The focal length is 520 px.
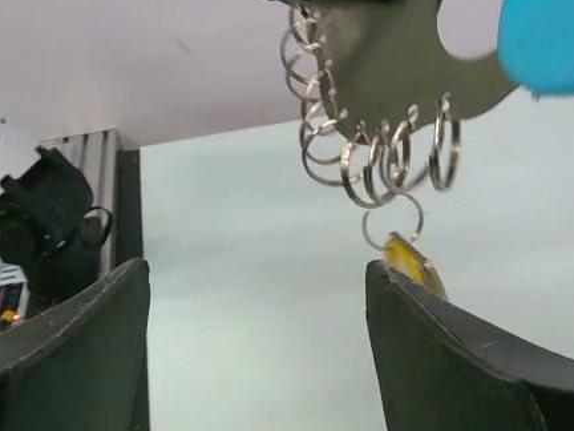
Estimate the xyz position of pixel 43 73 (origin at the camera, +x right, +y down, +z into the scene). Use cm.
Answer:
(-33.5, -19.4, 69.2)

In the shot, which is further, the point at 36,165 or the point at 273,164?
the point at 273,164

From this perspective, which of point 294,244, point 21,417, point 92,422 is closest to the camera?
point 21,417

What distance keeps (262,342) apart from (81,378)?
1.287ft

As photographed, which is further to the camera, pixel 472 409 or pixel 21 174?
pixel 21 174

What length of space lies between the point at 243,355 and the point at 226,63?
44.3cm

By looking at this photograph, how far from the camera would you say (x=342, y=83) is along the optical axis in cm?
15.8

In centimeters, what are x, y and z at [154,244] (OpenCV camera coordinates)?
(-15.0, 3.2, 58.1)

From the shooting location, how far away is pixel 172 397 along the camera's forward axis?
436mm

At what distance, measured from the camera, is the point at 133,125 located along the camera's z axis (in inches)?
30.20

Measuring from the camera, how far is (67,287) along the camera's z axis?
0.50 meters

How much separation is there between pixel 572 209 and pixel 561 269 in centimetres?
10.1

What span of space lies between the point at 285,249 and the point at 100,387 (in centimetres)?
46.1

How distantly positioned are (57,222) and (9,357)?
0.40 meters

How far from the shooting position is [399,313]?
4.54 inches

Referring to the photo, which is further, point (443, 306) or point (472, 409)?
point (443, 306)

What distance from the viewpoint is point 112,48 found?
69.2 centimetres

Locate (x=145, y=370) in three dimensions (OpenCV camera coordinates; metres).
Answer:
(-0.126, 0.138, 0.456)

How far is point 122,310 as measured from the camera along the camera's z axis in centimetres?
11.8

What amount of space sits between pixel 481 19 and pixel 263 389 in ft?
2.11

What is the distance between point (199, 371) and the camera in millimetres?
454

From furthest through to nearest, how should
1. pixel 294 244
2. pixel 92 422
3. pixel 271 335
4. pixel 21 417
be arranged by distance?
pixel 294 244 → pixel 271 335 → pixel 92 422 → pixel 21 417

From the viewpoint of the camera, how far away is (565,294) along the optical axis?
50.2 centimetres
